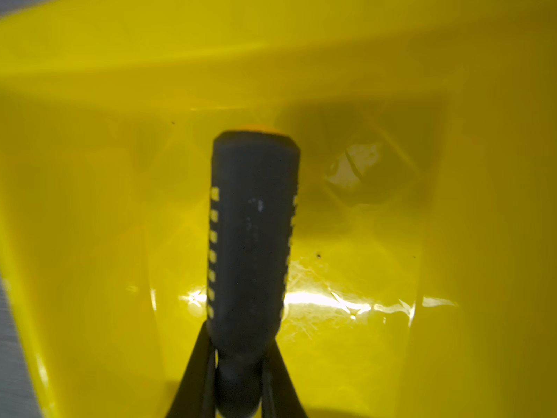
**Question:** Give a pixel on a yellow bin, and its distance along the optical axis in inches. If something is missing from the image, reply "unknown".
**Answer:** (x=37, y=145), 3.1 inches

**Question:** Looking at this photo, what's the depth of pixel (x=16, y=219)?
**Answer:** 2.9 inches

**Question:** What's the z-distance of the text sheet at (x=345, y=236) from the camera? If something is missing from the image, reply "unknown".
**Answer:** unknown

